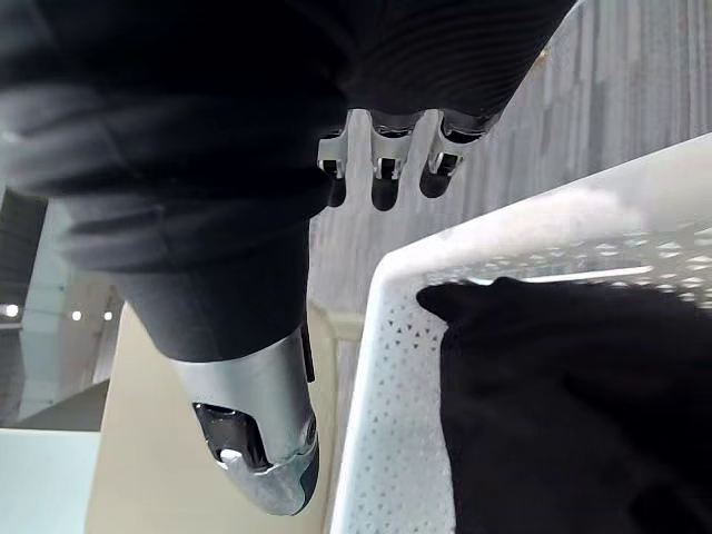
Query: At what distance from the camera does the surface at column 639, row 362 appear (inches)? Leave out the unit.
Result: 5.8
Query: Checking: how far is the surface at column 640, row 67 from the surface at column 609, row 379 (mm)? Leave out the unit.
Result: 790
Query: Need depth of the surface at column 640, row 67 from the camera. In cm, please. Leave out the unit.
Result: 63.4
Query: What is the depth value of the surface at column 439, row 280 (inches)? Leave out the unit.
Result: 8.7
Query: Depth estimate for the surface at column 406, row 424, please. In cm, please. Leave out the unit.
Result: 24.7
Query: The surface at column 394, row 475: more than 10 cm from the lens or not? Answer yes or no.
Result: Yes
